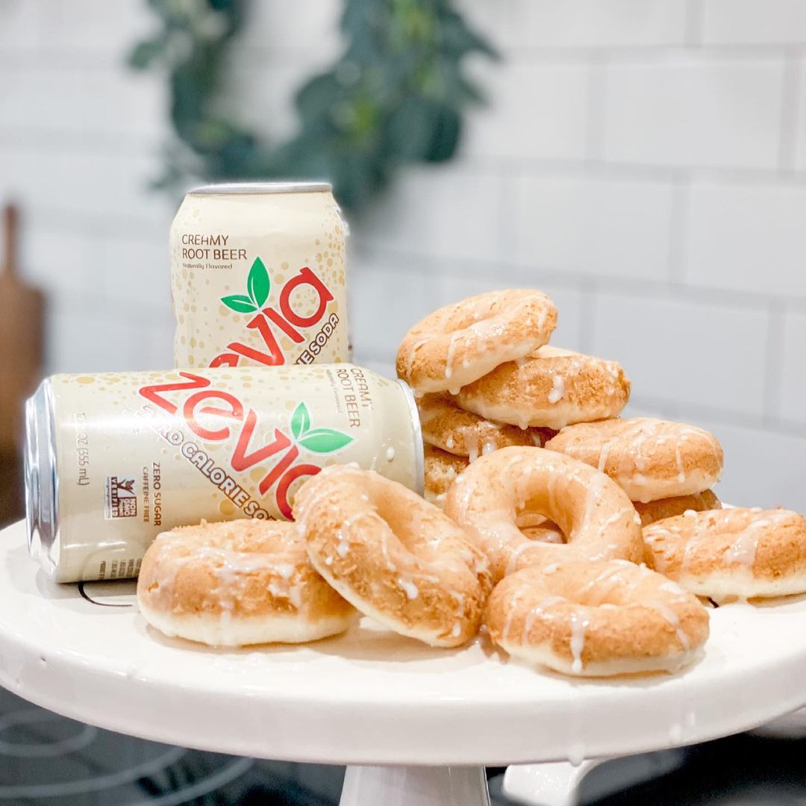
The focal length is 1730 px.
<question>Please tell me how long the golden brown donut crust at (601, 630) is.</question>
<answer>7.2 centimeters</answer>
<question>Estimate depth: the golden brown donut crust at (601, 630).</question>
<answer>55.3 centimeters</answer>
